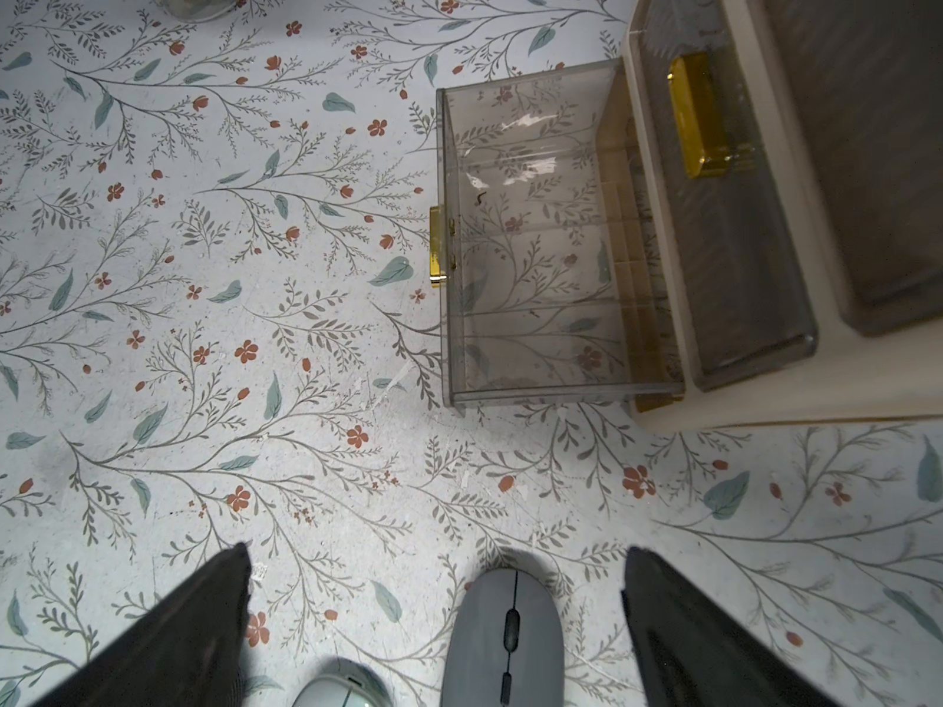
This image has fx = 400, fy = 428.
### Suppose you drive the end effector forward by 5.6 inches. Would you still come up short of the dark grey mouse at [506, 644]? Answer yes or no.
No.

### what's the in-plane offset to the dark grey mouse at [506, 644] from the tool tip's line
Right: 1.3 inches, down: 5.2 inches.

